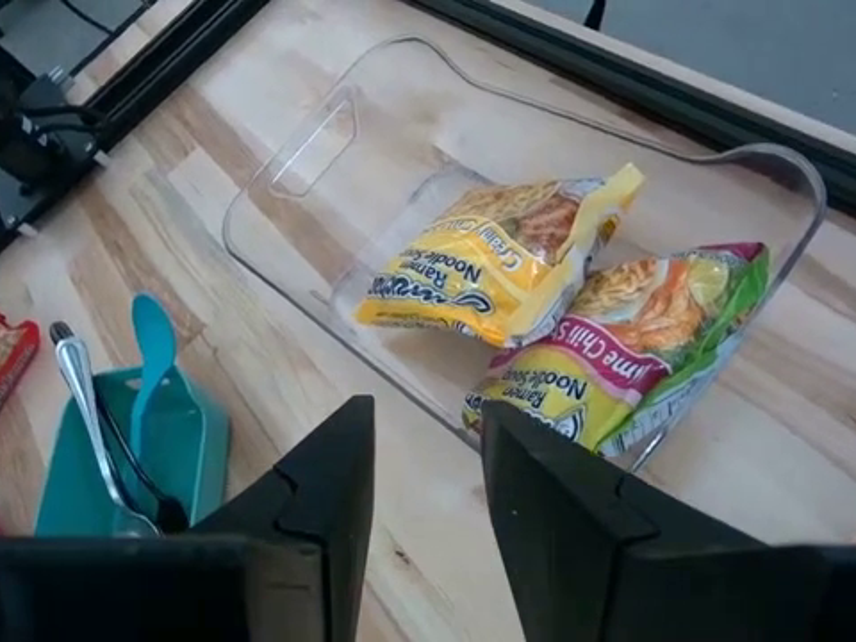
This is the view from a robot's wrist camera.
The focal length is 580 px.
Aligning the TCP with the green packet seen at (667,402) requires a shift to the right.
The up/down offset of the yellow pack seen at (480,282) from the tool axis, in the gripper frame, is 25 millimetres down.
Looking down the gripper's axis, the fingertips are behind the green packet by 90 millimetres.
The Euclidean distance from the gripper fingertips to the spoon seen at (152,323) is 286 millimetres.
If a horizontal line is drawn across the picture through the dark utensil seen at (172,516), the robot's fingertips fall above it.
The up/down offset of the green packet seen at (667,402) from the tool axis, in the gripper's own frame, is 45 millimetres down.
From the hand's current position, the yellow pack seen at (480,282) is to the right.
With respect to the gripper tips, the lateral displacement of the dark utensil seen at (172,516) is 141 millimetres left.
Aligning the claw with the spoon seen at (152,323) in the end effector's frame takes 148 millimetres left and 69 millimetres down.
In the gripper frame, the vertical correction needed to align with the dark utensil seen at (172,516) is 189 millimetres down.
